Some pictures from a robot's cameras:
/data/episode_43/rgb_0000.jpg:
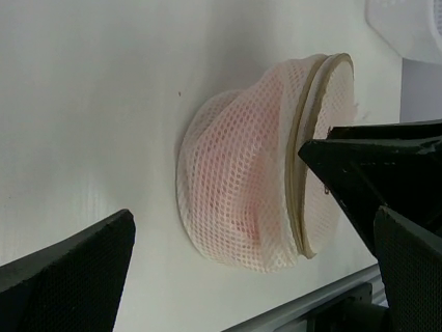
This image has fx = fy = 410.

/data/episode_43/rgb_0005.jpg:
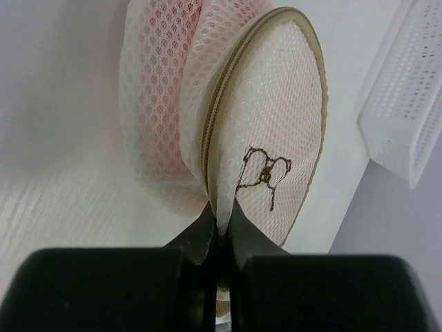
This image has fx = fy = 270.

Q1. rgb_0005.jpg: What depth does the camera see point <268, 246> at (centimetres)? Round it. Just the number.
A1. 8

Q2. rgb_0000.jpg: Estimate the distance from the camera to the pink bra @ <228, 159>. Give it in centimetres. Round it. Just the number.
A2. 29

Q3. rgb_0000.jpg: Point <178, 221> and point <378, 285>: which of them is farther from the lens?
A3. point <378, 285>

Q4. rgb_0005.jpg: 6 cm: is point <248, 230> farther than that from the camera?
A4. yes

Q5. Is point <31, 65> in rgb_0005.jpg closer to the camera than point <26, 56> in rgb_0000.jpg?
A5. yes

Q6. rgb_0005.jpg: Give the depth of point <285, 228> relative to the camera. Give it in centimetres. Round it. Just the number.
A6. 20

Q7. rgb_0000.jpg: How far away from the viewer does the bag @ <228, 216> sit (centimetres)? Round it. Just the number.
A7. 29

